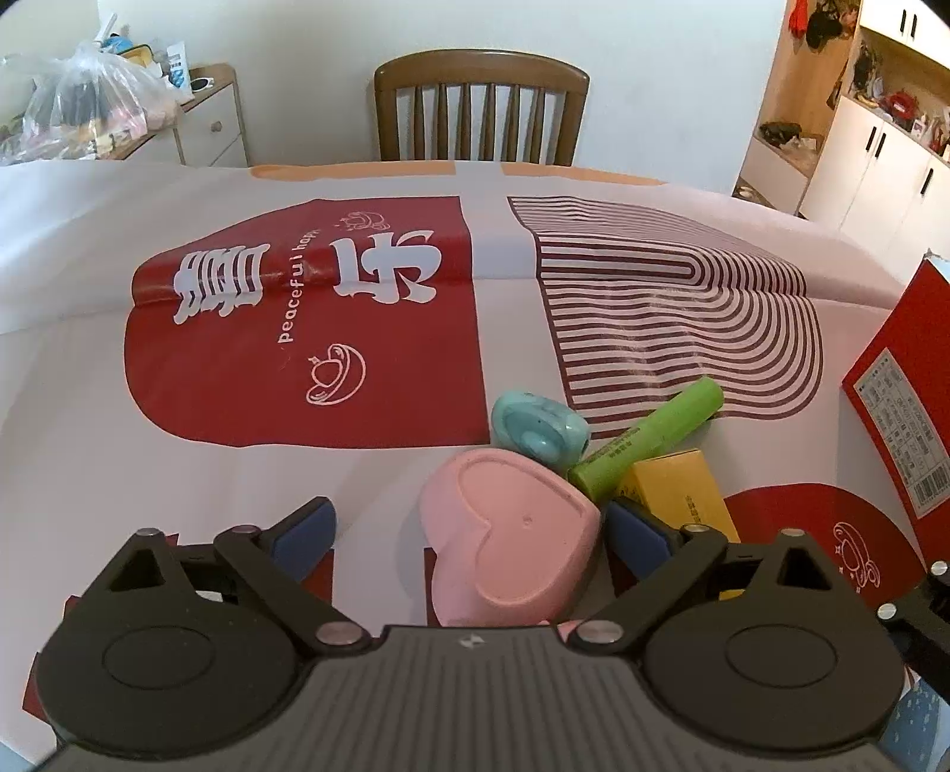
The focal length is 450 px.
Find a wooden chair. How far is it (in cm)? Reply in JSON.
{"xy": [481, 67], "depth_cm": 74.2}
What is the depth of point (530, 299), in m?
0.235
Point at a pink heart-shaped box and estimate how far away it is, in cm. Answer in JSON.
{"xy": [512, 540], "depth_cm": 13.5}
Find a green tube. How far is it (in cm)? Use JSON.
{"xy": [647, 440], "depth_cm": 16.7}
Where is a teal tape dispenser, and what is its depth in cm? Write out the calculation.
Location: (538, 428)
Endpoints: (491, 409), (586, 450)
Size in pixels = √((586 - 491)² + (450 - 409)²) = 103 px
True size ≈ 3.9 cm
Distance from the camera = focal length · true size / size in pixels = 450 · 3.9 / 103 = 17.0 cm
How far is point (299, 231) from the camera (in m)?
0.257
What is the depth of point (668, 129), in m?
0.890
